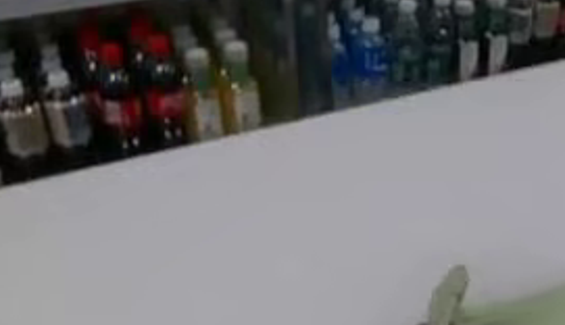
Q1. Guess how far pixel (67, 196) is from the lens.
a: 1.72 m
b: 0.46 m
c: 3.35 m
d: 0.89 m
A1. b

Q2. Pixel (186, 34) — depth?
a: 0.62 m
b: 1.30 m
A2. b

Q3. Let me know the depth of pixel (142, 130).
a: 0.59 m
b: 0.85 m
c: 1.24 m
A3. c

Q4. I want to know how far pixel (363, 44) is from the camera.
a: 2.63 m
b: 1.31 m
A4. b

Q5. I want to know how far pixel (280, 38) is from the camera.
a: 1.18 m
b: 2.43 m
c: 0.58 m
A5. a

